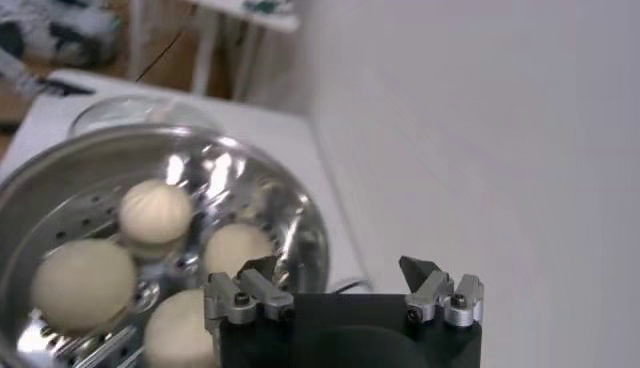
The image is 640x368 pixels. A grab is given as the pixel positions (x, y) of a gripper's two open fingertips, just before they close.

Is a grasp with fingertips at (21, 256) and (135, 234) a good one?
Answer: No

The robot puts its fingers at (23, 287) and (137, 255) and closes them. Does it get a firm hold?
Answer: Yes

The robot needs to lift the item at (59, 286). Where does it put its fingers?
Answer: [[20, 305], [143, 268]]

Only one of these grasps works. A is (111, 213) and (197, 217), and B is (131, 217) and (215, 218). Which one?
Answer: A

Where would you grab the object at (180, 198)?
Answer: [[109, 216], [198, 216]]

